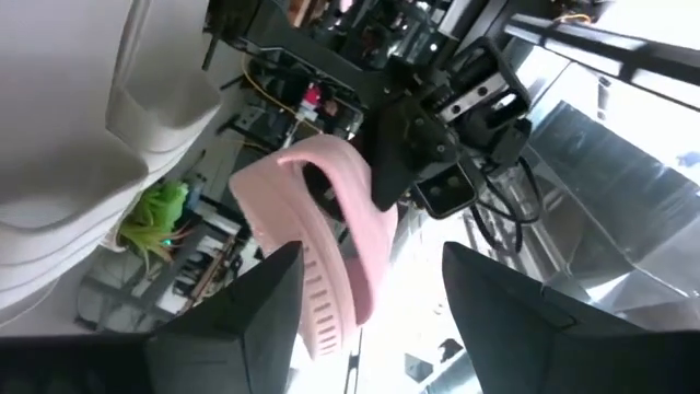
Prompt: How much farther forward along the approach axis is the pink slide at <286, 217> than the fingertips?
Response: 2.6 inches.

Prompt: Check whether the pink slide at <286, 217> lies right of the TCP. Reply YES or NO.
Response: NO.

